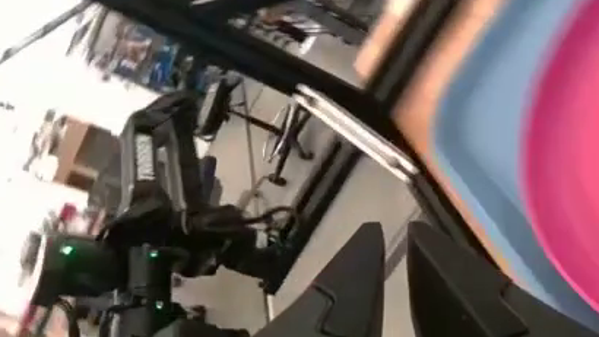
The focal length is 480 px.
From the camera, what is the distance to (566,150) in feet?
0.884

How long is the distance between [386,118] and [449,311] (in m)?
0.475

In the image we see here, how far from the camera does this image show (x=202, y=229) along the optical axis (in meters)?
0.659

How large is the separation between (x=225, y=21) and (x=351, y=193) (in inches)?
9.60

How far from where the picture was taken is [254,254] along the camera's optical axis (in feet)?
2.247

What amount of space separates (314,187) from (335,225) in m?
0.070

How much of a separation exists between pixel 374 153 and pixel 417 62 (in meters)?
0.119

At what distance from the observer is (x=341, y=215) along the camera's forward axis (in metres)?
0.585

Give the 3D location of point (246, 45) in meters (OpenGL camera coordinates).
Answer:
(-0.054, 0.129, -0.504)

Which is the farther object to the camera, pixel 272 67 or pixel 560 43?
pixel 272 67

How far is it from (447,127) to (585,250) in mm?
200

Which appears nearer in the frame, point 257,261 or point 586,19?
point 586,19

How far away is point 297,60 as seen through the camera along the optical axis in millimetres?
523

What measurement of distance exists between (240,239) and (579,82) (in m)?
0.506

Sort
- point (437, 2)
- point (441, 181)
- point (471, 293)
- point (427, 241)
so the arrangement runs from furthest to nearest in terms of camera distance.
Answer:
point (437, 2), point (441, 181), point (427, 241), point (471, 293)

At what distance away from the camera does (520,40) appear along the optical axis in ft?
1.200

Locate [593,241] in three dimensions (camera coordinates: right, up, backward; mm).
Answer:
(145, -36, -218)

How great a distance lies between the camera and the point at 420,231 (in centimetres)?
9.8

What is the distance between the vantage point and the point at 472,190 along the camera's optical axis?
1.088ft

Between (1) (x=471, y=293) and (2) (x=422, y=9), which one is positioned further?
(2) (x=422, y=9)

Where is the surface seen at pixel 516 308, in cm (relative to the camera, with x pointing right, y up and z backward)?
(3.0, -1.9, -6.2)

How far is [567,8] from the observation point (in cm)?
32.9

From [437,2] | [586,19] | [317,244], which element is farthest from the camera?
[317,244]
